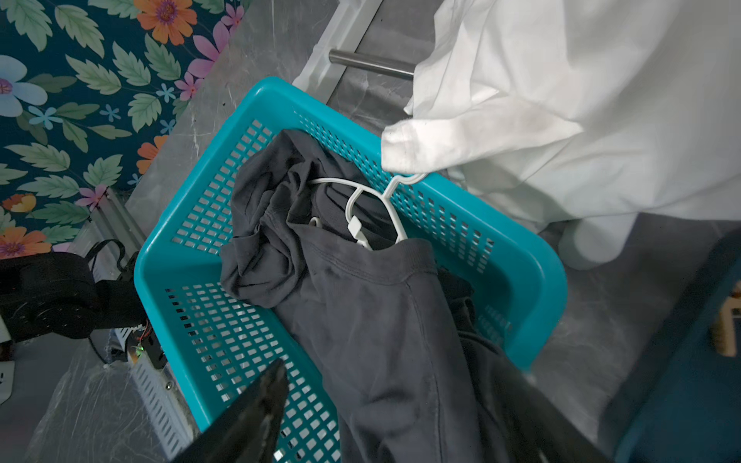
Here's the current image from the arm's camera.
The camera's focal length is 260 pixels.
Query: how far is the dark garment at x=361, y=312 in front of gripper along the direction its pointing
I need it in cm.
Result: 7.6cm
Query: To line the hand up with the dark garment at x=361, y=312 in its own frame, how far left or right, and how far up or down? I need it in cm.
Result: 1.6cm left / 4.5cm down
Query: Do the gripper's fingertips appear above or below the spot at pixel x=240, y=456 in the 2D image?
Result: above
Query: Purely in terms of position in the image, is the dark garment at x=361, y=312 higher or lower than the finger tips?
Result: higher
